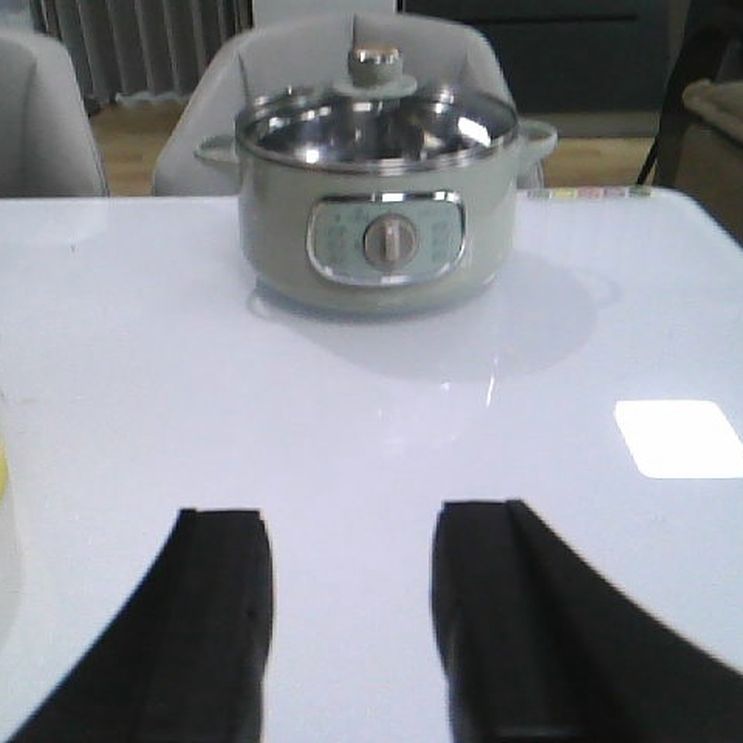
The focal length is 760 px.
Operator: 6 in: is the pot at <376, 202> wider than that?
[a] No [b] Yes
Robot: b
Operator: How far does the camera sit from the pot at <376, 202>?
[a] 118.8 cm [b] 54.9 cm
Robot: b
